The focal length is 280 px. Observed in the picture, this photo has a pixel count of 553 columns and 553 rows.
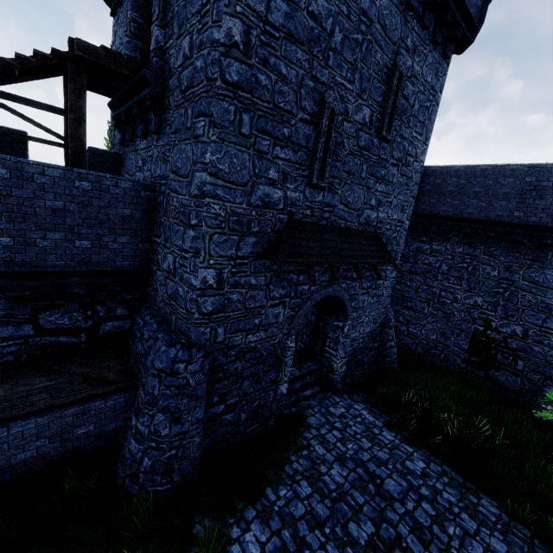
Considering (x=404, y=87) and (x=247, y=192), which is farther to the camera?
(x=404, y=87)

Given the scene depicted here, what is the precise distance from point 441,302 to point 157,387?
1487cm

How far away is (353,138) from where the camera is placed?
8.32 m

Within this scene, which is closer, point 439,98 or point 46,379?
point 46,379

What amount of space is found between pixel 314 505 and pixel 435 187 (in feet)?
49.9

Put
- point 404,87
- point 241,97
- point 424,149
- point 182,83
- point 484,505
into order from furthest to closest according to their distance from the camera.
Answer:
point 424,149, point 404,87, point 484,505, point 182,83, point 241,97

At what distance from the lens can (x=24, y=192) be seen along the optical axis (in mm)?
6297

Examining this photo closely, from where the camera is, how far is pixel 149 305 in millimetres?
8719

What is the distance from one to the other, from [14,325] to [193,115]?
704 cm

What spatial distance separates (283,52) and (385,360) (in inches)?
492

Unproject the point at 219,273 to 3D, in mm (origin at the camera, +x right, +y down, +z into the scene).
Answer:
(-1346, -72, 6578)

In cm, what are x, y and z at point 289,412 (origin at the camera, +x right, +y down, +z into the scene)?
(46, 468, 951)

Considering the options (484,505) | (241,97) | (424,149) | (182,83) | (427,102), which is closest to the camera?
(241,97)

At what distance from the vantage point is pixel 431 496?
706 centimetres

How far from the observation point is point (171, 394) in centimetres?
623

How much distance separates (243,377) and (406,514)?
16.6 ft

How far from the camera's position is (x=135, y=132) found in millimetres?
9375

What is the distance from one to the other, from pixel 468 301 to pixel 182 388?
14521mm

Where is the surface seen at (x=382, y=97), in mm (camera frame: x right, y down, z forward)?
(3314, -5613, 8656)

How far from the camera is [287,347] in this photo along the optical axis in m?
8.76

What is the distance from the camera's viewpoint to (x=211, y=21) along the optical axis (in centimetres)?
536

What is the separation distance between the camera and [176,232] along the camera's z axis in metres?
6.92

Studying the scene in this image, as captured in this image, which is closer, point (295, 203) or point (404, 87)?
point (295, 203)
